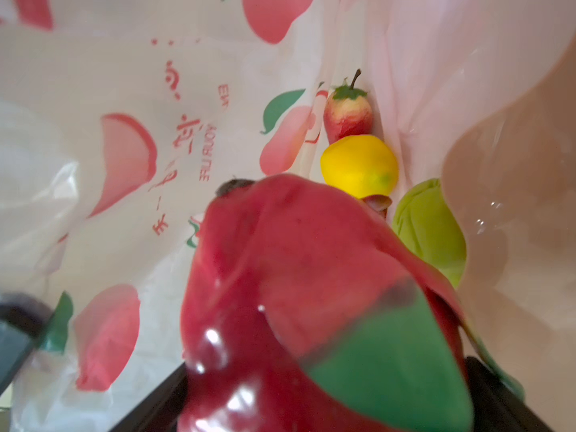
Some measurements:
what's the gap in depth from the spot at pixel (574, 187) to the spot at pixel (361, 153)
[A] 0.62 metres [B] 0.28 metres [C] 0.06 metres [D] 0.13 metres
[D]
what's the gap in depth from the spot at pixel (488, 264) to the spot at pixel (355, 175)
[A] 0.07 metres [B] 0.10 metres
[B]
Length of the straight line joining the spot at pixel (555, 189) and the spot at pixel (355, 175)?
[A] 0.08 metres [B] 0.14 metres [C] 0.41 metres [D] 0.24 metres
[B]
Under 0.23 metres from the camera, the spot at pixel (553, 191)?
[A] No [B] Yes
[B]
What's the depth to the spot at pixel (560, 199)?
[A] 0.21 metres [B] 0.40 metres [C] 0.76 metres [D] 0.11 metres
[D]
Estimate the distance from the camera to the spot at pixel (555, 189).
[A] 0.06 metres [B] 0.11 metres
[B]
